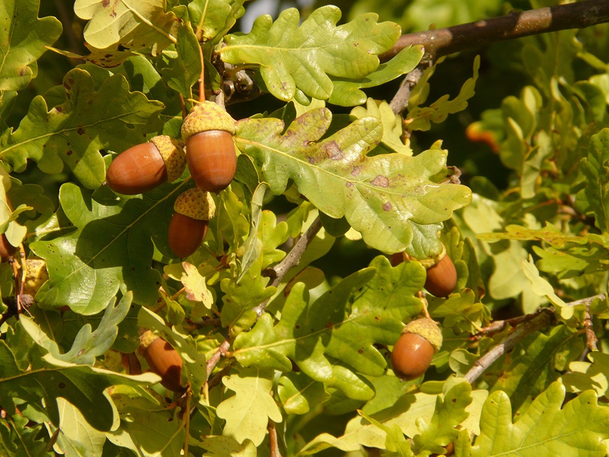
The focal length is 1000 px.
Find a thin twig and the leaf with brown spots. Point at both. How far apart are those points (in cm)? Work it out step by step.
Thin twig: at (510, 343), depth ~ 43.2 cm
Leaf with brown spots: at (352, 175), depth ~ 36.3 cm
Offset in the image plane ~ 9.9 cm
Depth offset = 43.2 - 36.3 = 6.9 cm
Straight-line distance = sqrt(offset in the image plane**2 + depth offset**2) = sqrt(9.9**2 + 6.9**2) = 12.1 cm
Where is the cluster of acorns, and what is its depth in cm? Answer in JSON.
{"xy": [172, 164], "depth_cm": 36.2}
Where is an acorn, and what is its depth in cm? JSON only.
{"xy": [209, 146], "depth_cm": 33.9}
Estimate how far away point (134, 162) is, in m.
0.353
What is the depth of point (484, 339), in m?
0.428
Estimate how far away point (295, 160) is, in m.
0.365
